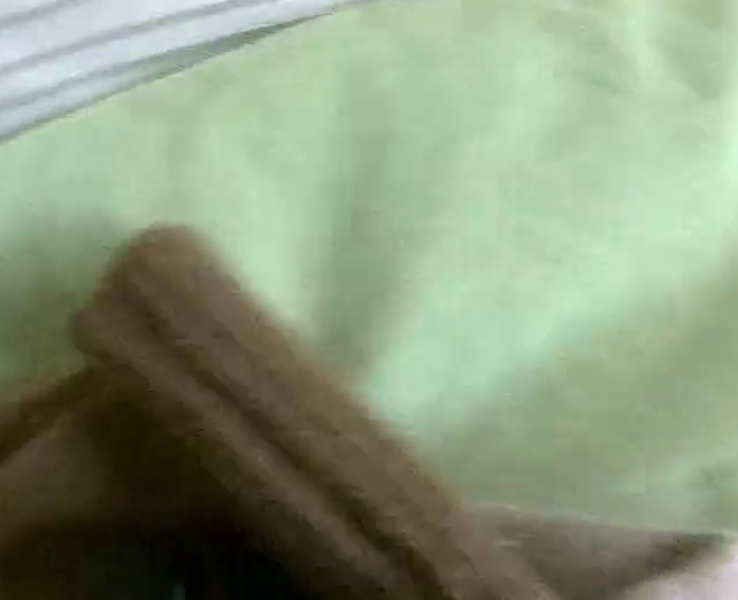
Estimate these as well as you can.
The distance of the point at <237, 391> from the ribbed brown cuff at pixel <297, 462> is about 12 millimeters.
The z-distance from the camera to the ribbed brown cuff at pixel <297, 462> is 89 millimeters.
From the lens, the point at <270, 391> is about 90 millimeters away.
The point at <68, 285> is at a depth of 117 millimeters.
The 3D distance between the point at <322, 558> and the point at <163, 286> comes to 41 millimeters.
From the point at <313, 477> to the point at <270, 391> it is 12 millimeters.
